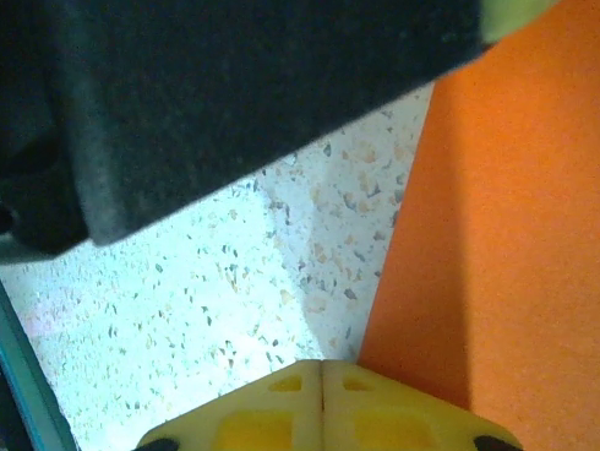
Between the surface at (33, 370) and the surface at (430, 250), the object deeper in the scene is the surface at (33, 370).
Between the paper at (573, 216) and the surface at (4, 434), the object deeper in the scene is the surface at (4, 434).
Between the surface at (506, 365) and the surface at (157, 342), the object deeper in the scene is the surface at (157, 342).
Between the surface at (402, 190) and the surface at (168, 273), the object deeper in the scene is the surface at (168, 273).
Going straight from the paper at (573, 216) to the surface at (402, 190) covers 2.9 cm.
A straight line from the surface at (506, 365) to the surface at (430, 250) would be 2.1 cm long.
